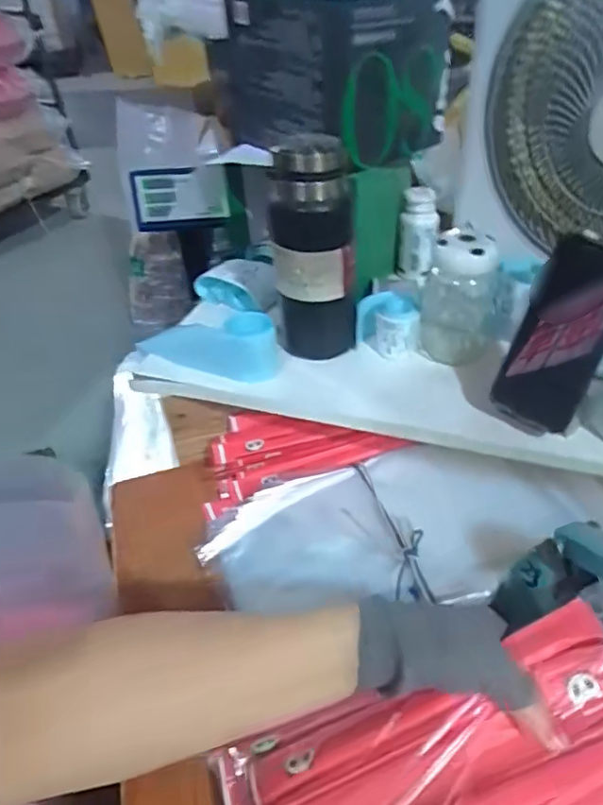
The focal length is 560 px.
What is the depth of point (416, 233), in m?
0.695
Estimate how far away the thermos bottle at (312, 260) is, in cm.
56.2
